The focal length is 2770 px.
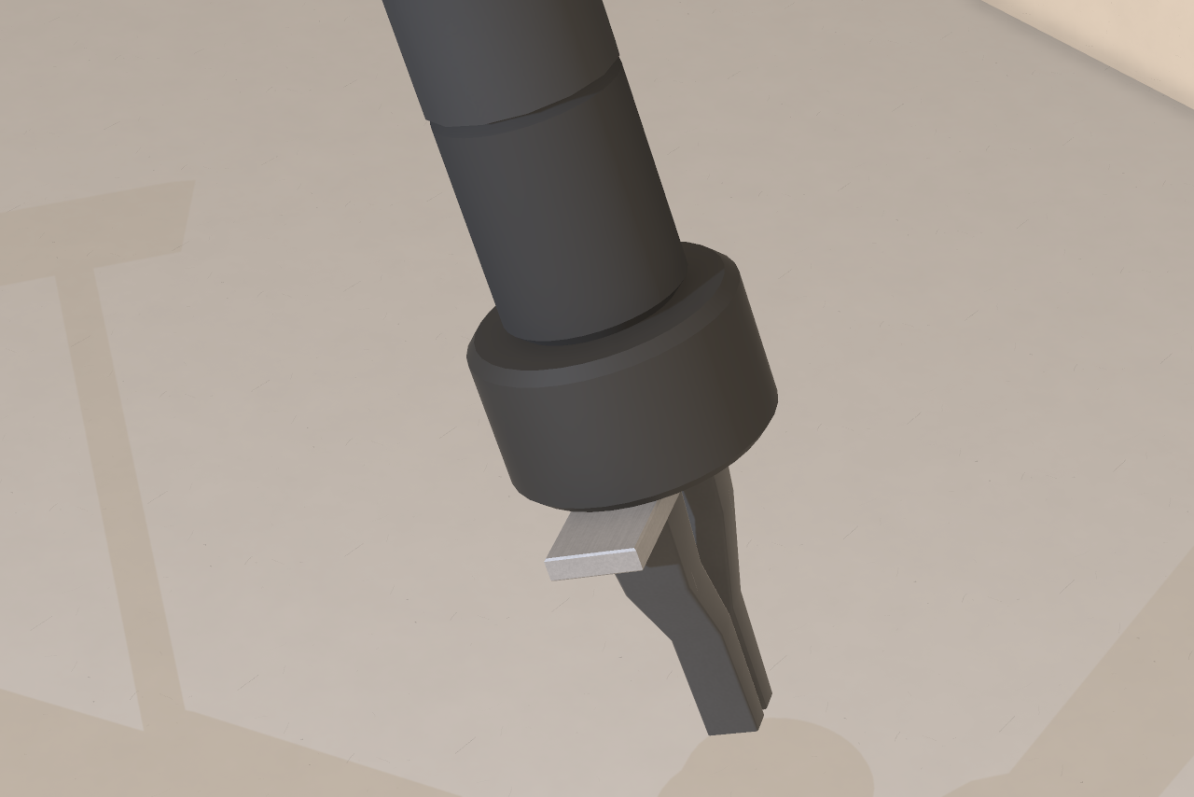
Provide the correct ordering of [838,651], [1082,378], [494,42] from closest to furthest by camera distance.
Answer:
[494,42], [838,651], [1082,378]

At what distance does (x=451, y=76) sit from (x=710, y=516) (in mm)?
137

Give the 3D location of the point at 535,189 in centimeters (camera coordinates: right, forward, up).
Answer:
(-1.3, 59.7, 4.5)

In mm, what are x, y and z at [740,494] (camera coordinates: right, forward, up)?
(154, 2987, -103)

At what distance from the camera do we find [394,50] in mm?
3841

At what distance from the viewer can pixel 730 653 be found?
66.2cm

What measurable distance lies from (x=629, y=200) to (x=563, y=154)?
20 mm

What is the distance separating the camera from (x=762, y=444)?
3065mm

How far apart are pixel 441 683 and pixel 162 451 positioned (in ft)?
1.66

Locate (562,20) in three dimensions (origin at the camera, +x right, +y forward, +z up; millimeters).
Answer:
(-7, 586, 80)

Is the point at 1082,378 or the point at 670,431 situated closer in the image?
the point at 670,431

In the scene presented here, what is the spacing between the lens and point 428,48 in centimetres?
58.8

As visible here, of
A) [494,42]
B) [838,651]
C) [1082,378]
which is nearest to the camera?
[494,42]

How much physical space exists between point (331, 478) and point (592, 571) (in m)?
2.41

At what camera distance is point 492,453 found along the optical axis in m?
3.04

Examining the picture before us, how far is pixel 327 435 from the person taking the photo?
3.07m

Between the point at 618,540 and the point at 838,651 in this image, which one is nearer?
the point at 618,540

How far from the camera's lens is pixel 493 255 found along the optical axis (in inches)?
24.08

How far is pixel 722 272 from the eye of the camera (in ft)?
2.06

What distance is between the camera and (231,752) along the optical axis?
2628mm

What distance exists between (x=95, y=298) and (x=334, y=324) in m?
0.29

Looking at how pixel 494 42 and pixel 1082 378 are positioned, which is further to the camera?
pixel 1082 378

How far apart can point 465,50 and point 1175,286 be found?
286.8 centimetres
